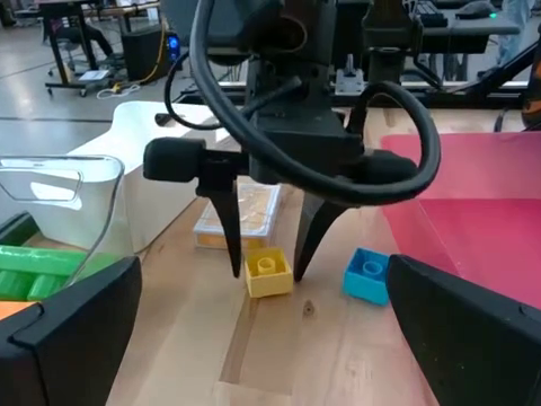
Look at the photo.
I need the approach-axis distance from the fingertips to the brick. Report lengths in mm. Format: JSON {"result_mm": 138}
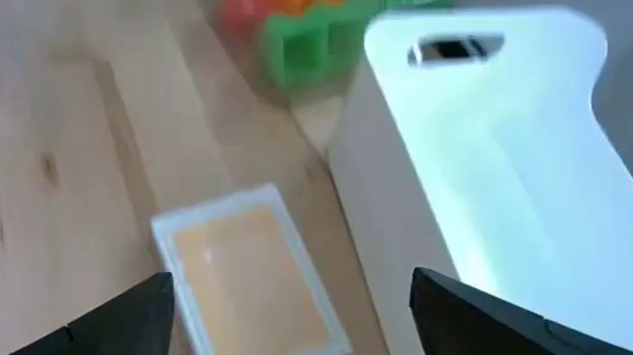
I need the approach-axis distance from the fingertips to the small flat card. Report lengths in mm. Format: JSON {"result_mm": 73}
